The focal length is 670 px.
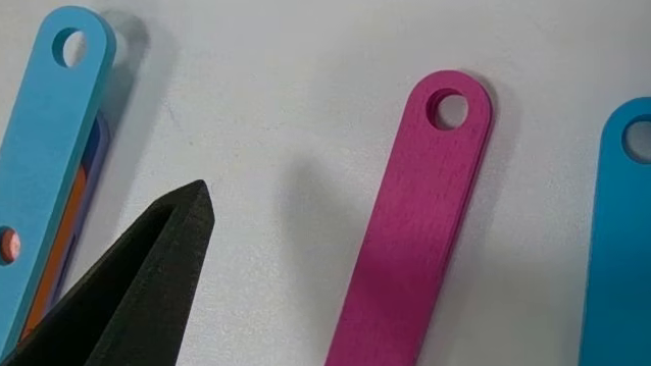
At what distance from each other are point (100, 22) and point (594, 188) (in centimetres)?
11.8

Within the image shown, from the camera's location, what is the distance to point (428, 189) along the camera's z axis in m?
0.14

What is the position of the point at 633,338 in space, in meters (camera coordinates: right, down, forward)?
(0.060, 0.030, 0.121)

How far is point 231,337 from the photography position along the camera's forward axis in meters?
0.16

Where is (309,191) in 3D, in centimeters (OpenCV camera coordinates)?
(-0.3, 0.2, 15.6)

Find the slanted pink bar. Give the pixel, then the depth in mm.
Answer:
(390, 302), 140 mm

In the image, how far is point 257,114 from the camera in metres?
0.16

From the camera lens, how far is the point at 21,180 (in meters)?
0.17

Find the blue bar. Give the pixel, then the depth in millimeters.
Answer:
(630, 293), 122 millimeters

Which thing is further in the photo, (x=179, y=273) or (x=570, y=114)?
(x=570, y=114)

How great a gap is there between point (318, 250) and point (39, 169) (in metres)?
0.07

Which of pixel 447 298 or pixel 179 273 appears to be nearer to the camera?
pixel 179 273

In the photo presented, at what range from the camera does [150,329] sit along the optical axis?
0.10m

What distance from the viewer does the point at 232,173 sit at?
0.16 m

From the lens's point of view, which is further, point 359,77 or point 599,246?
point 359,77

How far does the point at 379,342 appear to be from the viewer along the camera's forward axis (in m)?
0.14

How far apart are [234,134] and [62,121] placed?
4.0 centimetres

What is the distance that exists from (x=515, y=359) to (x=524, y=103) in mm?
55

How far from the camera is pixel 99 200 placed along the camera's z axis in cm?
17.5
